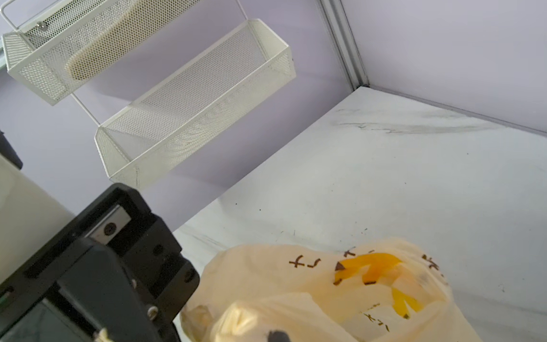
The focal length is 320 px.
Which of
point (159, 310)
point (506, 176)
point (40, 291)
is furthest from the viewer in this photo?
point (506, 176)

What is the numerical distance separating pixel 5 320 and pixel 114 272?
3.7cm

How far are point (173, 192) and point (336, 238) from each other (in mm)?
368

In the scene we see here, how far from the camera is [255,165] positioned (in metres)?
0.70

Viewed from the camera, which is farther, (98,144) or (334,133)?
(334,133)

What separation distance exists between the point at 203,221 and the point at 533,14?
0.54m

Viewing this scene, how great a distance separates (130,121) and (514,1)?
558 mm

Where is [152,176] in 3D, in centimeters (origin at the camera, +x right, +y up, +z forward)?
(-19.0, -0.8, 49.7)

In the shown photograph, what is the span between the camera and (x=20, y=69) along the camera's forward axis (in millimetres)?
374

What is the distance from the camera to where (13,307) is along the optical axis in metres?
0.11

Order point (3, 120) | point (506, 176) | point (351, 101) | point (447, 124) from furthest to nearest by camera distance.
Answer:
point (351, 101)
point (3, 120)
point (447, 124)
point (506, 176)

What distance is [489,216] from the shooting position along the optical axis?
1.140 feet

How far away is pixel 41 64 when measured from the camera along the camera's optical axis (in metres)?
0.39

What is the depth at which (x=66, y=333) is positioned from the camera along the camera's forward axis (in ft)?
0.35

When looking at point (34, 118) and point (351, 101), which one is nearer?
point (34, 118)

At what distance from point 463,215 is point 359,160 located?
0.18 m

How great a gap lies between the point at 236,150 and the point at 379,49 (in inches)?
13.00

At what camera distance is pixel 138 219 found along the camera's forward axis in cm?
16.0

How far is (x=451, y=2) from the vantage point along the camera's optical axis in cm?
41.3

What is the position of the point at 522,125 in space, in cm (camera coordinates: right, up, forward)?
(32.2, 5.6, 42.8)

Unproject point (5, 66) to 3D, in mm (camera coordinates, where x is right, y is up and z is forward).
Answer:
(-416, 152, 482)

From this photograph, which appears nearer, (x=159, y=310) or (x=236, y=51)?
(x=159, y=310)

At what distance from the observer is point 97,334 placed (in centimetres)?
11.1
